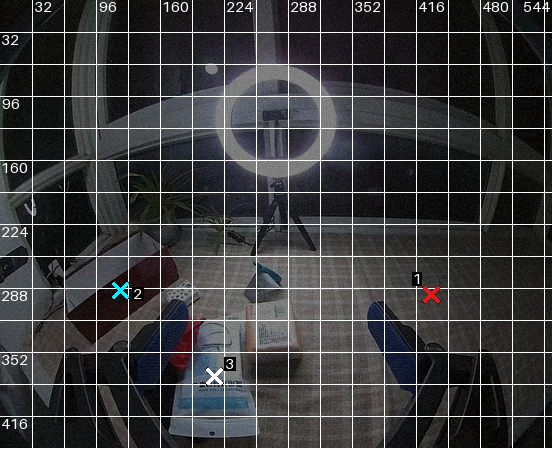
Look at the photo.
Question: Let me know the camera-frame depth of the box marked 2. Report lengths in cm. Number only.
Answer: 37

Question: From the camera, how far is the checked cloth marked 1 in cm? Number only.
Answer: 40

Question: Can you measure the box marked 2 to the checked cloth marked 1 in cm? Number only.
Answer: 71

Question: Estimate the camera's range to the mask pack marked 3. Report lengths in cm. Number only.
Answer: 27

